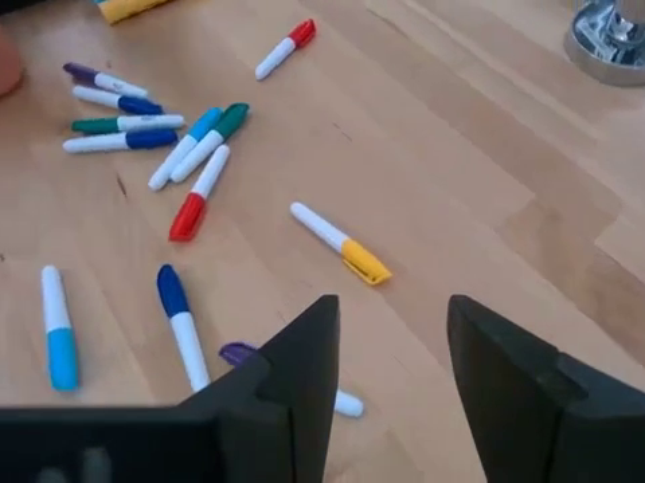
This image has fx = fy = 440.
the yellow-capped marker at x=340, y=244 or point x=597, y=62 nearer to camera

Should be the yellow-capped marker at x=340, y=244.

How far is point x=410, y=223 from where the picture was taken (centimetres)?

About 30.3 centimetres from the camera.

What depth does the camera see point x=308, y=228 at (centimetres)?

It's 30.7 centimetres away.

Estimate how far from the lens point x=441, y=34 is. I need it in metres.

The camera is 0.408 metres from point x=441, y=34.

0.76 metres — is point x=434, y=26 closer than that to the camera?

yes

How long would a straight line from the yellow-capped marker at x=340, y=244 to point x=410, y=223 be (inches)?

It's about 2.1 inches.

